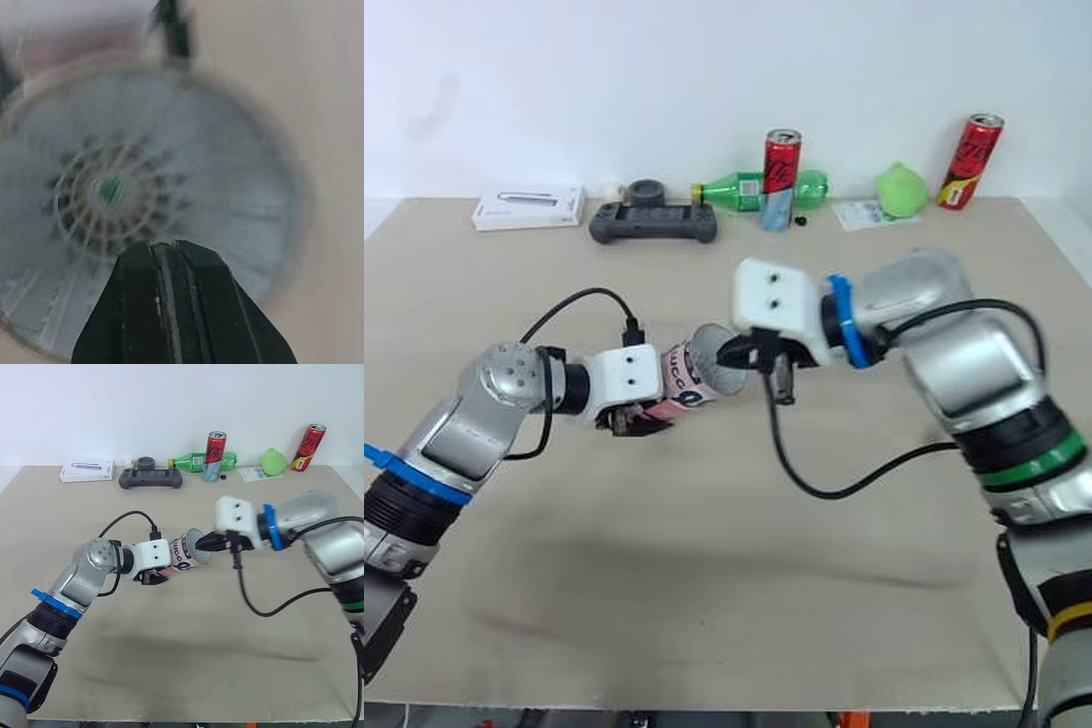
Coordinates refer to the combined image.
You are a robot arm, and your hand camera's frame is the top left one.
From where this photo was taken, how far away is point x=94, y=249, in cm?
about 12.6 cm
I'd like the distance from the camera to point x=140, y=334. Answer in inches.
about 2.3 in
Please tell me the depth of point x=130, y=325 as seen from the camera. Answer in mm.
about 60 mm
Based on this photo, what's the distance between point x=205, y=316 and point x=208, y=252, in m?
about 0.019 m
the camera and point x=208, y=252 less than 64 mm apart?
nope
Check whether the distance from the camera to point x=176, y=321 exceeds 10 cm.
nope
